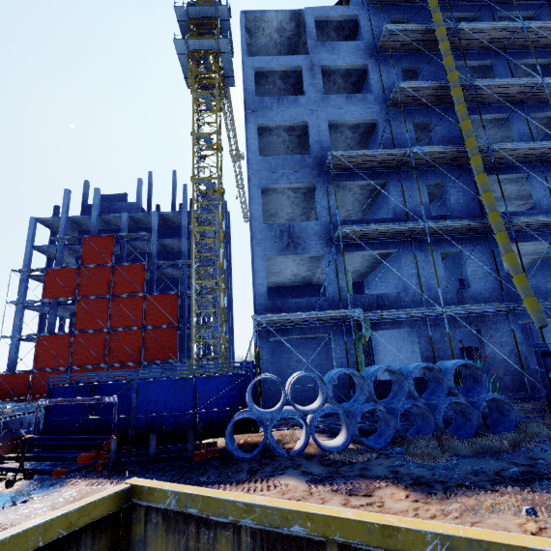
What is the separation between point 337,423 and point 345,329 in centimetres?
438

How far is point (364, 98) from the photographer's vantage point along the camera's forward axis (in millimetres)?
18255

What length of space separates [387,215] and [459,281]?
581cm

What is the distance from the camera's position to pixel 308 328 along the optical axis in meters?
14.5

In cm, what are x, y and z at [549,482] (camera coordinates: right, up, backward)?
(540, -409, -588)

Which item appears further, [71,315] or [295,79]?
[71,315]

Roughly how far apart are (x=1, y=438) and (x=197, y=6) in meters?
40.8

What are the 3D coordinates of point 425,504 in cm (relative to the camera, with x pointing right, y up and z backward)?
(276, -420, -551)

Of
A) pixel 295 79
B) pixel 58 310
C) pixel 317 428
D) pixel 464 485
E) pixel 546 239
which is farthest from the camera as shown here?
pixel 58 310

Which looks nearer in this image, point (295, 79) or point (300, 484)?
point (300, 484)

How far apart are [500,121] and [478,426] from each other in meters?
19.2

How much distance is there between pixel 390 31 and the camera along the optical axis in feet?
58.4

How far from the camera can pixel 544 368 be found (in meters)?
10.9

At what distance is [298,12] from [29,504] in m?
26.6

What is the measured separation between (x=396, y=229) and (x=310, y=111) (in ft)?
28.7

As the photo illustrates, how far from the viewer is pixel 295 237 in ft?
51.6

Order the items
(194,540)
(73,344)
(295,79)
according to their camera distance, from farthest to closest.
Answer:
(73,344) → (295,79) → (194,540)

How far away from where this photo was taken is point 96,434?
10.6 meters

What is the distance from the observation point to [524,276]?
39.5 feet

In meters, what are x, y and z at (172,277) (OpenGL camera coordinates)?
(-14.56, -0.40, -44.21)

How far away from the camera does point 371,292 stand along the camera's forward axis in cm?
2155

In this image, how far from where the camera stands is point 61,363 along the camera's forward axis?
34.9m

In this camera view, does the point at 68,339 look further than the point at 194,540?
Yes
